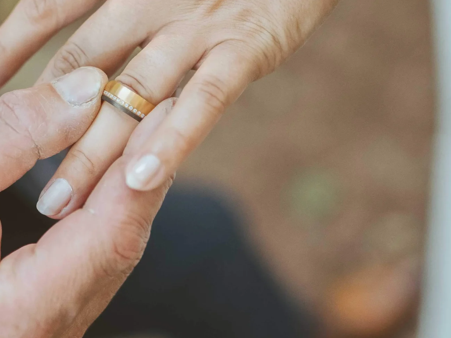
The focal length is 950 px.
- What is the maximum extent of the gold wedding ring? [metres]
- 0.019m
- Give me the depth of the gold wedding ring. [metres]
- 0.356m
